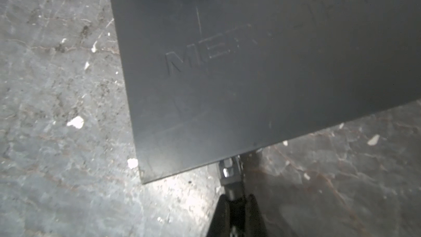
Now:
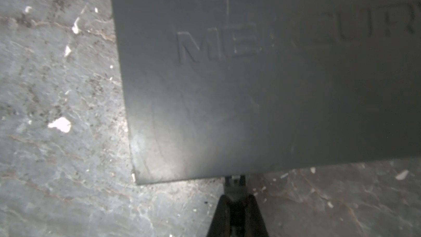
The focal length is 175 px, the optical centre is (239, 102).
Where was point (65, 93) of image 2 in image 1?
[82, 97]
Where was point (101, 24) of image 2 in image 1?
[111, 43]
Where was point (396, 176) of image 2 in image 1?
[368, 142]
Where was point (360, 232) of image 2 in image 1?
[342, 205]
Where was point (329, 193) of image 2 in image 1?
[304, 164]
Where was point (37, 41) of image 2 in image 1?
[67, 61]
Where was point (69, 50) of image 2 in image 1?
[88, 64]
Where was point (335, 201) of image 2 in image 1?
[310, 172]
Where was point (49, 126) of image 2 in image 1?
[67, 124]
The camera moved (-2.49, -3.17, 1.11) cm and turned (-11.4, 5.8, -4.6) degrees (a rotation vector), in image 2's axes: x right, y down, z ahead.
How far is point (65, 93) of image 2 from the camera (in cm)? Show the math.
In image 1: (82, 97)
Lens distortion: small
With the camera's turn undone = (82, 97) rotated by (11.4, -5.8, 4.6) degrees = (43, 44)
Parallax in y = 44 - 93 = -49 px
Pixels from centre = 44 - 102 = -58 px
Depth = (focal length * move down - pixels from centre * move ahead) / parallax = (175 * (-3.17) - (-58) * 1.11) / (-49) = (-554.75 - (-64.38)) / (-49) = -490.37 / (-49) = 10.0 cm
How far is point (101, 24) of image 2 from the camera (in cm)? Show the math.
In image 1: (111, 43)
Lens distortion: small, but non-square pixels can throw off triangulation
Depth ≈ 9.5 cm
